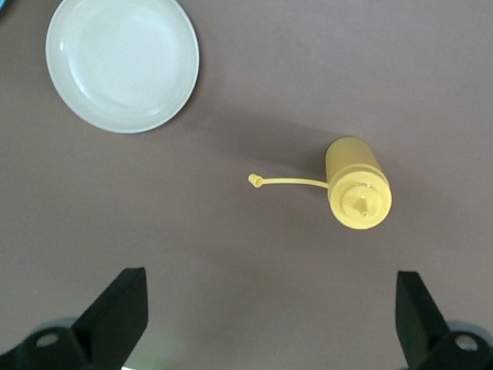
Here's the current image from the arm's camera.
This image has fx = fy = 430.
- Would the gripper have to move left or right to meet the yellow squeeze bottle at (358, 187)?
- Right.
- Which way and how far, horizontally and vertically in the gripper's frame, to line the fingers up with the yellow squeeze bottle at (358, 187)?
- 6.7 cm to the right, 2.9 cm down.
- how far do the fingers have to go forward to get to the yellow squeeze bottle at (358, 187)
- ~24.8 cm.
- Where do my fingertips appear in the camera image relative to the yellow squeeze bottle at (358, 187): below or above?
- Below.
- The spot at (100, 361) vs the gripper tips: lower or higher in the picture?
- Lower.
